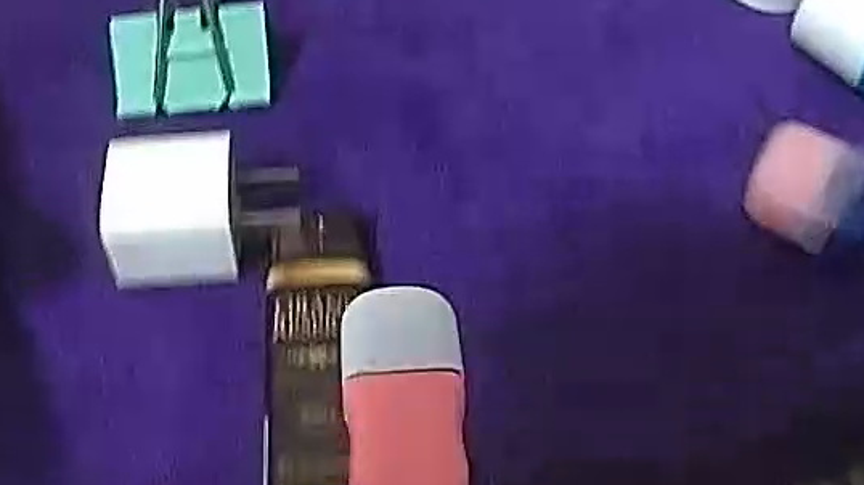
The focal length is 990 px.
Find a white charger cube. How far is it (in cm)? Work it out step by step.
Pixel: (164, 203)
Opposite edges: (162, 134), (171, 285)
Apparent size = sqrt((171 - 162)^2 + (285 - 134)^2) = 151 px
Real size: about 3.3 cm
Depth = focal length * real size / apparent size = 990 * 3.3 / 151 = 21.6 cm
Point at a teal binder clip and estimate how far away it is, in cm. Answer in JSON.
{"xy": [182, 58], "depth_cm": 24.9}
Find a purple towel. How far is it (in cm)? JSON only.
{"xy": [521, 73], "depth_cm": 27.0}
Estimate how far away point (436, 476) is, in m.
0.12
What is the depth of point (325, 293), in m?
0.21
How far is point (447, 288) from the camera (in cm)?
22.5
